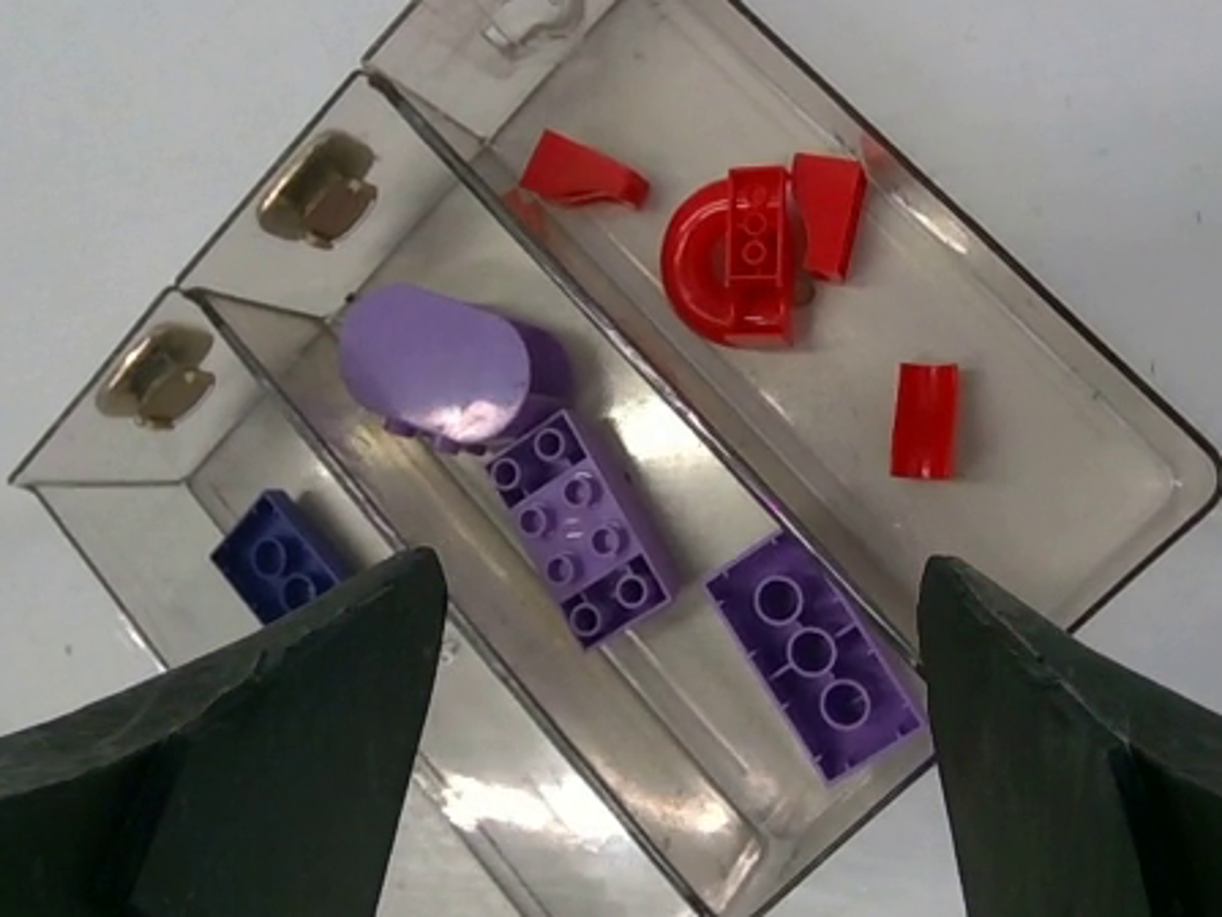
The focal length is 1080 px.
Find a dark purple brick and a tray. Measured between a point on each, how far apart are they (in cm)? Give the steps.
Dark purple brick: pixel (814, 659), depth ≈ 28.7 cm
Tray: pixel (1048, 451), depth ≈ 29.3 cm
Gap across the image ≈ 8.5 cm
Depth gap = 29.3 − 28.7 = 0.6 cm
Distance = √(gap across the image² + depth gap²) = √(8.5² + 0.6²) = 8.5 cm
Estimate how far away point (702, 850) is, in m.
0.286
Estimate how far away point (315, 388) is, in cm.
34.7
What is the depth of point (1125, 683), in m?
0.097
